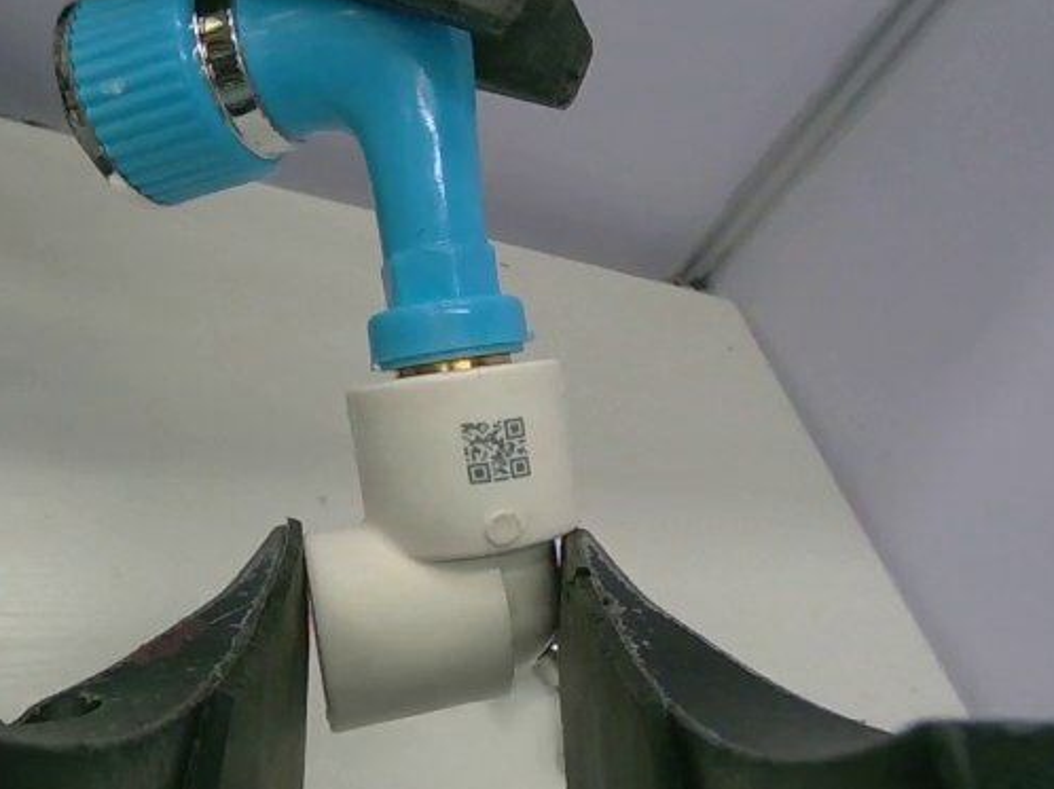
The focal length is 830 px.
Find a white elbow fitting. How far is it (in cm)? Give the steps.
Position in the image: (437, 591)
Endpoints: (423, 374), (459, 702)
Size in the image = √((459 − 423)² + (702 − 374)²) = 330 px
True size ≈ 5.6 cm
Distance from the camera = focal length × true size / size in the image = 830 × 5.6 / 330 = 14.1 cm
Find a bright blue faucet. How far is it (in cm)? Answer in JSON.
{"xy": [197, 72], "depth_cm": 13.4}
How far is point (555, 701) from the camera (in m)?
0.457
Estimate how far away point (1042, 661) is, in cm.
58.3
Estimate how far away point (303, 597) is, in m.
0.129
